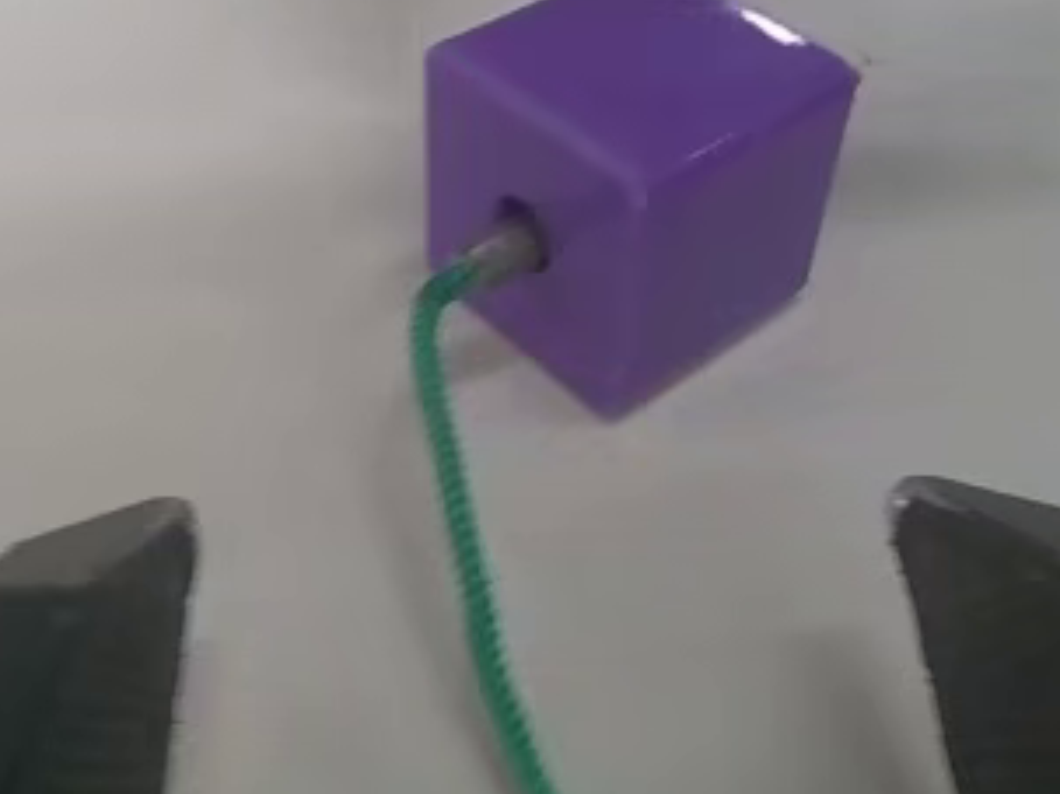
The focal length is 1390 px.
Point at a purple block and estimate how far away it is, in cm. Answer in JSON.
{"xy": [645, 113], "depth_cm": 12.6}
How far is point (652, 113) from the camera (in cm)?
12.6
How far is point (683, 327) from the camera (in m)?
0.135
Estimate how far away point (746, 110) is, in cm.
12.6
